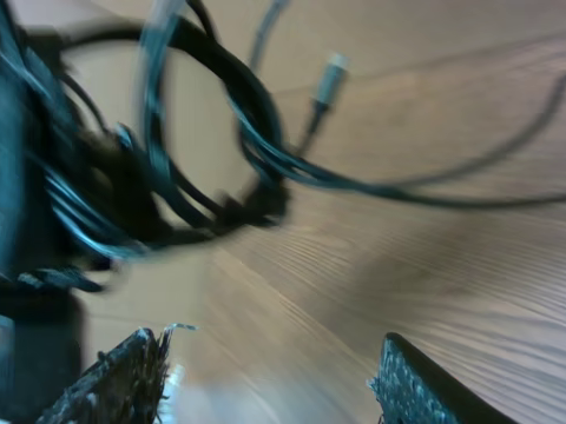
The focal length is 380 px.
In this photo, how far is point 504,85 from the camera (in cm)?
39.6

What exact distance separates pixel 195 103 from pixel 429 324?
2.254 feet

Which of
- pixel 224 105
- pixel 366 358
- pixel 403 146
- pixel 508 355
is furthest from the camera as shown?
pixel 224 105

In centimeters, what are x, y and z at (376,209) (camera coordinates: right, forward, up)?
(12.3, 50.8, 0.4)

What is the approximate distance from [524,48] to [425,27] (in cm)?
10.1

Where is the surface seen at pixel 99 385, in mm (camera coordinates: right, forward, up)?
(-31, 64, -29)

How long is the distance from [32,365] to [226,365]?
22.19 inches

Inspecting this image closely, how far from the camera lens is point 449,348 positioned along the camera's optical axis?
37.5 cm

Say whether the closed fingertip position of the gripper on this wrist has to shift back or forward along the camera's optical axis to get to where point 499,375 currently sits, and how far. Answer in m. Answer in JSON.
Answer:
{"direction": "forward", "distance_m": 0.236}

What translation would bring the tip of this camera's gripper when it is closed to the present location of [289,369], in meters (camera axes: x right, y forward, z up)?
(0.012, 0.485, -0.204)

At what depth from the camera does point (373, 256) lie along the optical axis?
19.41 inches

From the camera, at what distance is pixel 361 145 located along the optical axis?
0.568 m

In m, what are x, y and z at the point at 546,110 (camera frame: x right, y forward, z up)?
(0.242, 0.353, 0.094)

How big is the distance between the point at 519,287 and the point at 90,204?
0.346 meters

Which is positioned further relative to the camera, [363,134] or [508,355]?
[363,134]

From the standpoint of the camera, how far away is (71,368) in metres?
0.242

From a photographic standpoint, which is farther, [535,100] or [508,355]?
[535,100]

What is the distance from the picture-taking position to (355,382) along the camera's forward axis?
1.521 feet

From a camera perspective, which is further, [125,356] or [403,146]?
[403,146]

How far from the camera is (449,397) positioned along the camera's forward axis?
0.207 feet

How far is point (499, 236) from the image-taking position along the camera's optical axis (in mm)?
361

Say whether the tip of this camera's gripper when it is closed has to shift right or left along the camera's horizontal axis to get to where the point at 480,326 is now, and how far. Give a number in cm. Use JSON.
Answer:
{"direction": "right", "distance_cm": 18.4}

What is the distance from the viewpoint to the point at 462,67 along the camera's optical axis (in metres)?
0.445

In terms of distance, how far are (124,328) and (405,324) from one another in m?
0.701

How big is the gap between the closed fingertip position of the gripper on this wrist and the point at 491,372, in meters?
0.322

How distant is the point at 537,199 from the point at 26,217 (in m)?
0.378

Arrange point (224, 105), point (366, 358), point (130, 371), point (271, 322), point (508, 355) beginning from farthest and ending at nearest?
point (224, 105) → point (271, 322) → point (366, 358) → point (508, 355) → point (130, 371)
